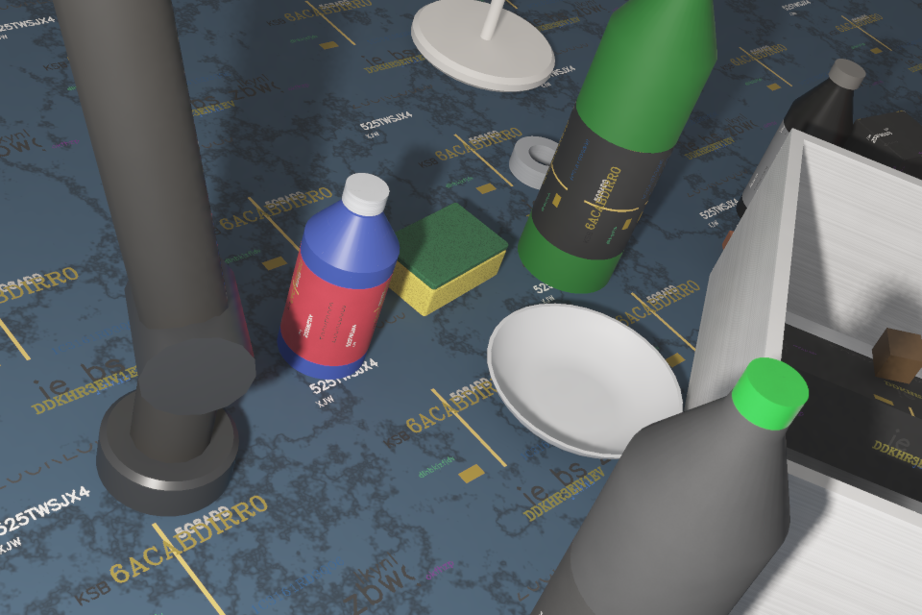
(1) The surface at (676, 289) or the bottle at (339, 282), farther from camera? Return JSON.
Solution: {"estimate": "surface at (676, 289)"}
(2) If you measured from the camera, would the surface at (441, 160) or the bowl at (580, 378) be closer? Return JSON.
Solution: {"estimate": "bowl at (580, 378)"}
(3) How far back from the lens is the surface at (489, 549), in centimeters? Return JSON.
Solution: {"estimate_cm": 83.0}
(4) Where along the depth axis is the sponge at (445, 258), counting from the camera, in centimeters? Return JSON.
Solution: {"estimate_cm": 98.2}
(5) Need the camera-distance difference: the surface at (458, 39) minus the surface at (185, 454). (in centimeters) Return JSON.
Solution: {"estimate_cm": 51.2}
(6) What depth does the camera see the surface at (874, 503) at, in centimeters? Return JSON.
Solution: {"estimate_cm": 71.7}
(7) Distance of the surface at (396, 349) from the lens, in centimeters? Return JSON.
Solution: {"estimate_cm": 94.4}
